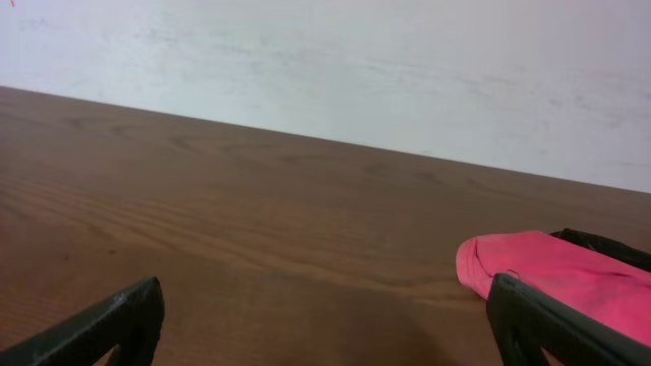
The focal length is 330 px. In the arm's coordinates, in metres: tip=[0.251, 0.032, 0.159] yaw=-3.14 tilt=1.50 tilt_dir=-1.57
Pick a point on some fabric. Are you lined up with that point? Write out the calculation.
Fabric: pixel (591, 281)
Spot straight below the gripper: below the image
Error right in the image ≈ 0.266 m
Error up in the image ≈ 0.164 m
Image right, in the arm's axes = (cos(yaw), sin(yaw)) = (cos(-3.14), sin(-3.14)) = (-1.000, -0.002)
Image up, in the arm's axes = (-sin(yaw), cos(yaw)) = (0.002, -1.000)
Move = error right × image right + error up × image up = 0.266 × (-1.000, -0.002) + 0.164 × (0.002, -1.000) = (-0.266, -0.165) m
Target = tip + move = (0.251, 0.032) + (-0.266, -0.165) = (-0.015, -0.133) m
Distance to move = √((-0.266)² + (-0.165)²) = 0.313 m
Lined up (within 0.02 m)? 0.313 ≥ 0.02, so no
